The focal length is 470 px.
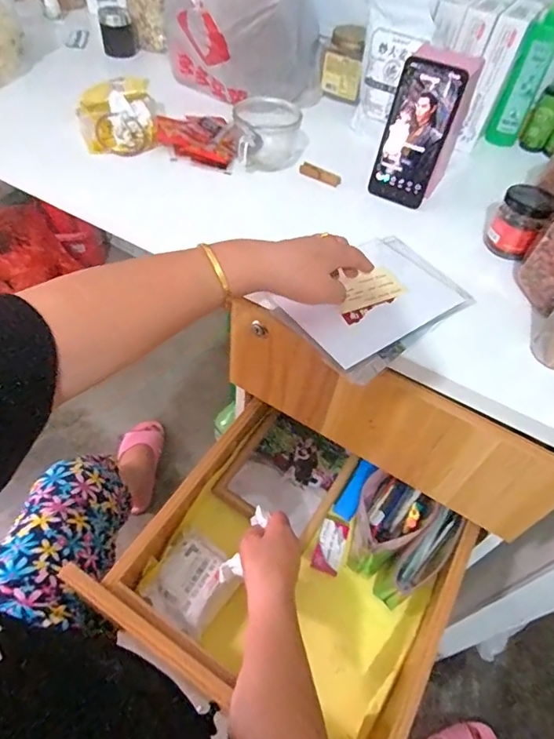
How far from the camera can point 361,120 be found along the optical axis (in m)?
0.76

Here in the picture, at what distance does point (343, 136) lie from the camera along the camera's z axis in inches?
29.61

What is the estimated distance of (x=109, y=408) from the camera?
1.22 m

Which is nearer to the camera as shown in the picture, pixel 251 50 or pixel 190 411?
pixel 251 50

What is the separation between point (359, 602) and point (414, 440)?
25.0cm

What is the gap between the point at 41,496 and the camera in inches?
25.56

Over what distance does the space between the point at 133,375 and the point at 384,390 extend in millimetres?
876

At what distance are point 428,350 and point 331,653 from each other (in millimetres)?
390

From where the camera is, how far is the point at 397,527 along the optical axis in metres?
0.64

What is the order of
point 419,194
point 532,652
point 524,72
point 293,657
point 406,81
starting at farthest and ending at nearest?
point 532,652 > point 524,72 > point 419,194 > point 406,81 > point 293,657

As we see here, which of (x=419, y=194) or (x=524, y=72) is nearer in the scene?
(x=419, y=194)

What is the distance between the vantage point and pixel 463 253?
609 millimetres

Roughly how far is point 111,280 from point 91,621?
411 mm

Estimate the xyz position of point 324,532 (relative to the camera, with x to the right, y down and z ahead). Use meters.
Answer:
(0.066, 0.228, 0.659)

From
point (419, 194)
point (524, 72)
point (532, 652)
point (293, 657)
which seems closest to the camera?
point (293, 657)

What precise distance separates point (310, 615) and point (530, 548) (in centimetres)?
28.1

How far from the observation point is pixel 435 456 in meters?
0.52

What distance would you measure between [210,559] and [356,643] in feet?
0.68

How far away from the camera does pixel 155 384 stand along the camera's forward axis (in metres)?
1.27

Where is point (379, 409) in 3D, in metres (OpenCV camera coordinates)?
(0.112, 0.043, 0.517)

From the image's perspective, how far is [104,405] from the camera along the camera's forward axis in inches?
47.66

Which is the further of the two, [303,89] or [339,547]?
[303,89]

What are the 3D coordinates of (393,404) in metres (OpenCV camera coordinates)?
(0.124, 0.037, 0.501)
